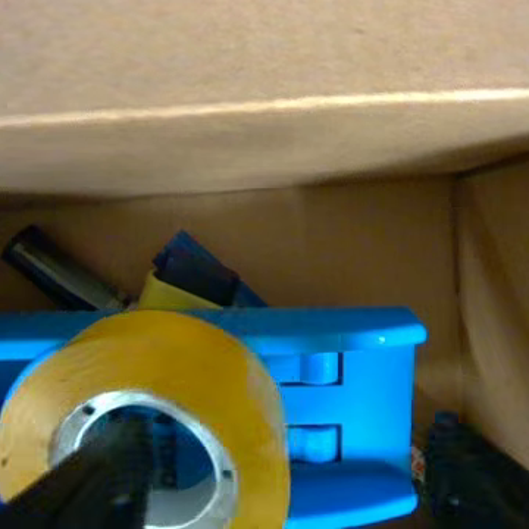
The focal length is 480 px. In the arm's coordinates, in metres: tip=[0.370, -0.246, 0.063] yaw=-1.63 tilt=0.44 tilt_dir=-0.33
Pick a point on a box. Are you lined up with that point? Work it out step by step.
Box: pixel (472, 207)
Spot straight below the gripper: (289, 432)
Gap right in the picture ≈ 0.067 m
Gap up in the picture ≈ 0.051 m
Picture right, in the arm's axes = (cos(yaw), sin(yaw)) = (cos(-1.63), sin(-1.63)) = (-0.059, -0.998)
Picture up, in the arm's axes = (-sin(yaw), cos(yaw)) = (0.998, -0.059)
Move = gap right · picture right + gap up · picture up = 0.067 · (-0.059, -0.998) + 0.051 · (0.998, -0.059) = (0.047, -0.070) m
Target = tip + move = (0.370, -0.246) + (0.047, -0.070) = (0.417, -0.316) m
Length of the move = √(0.047² + (-0.070)²) = 0.084 m
Lined up (within 0.02 m)? 0.084 ≥ 0.02, so no
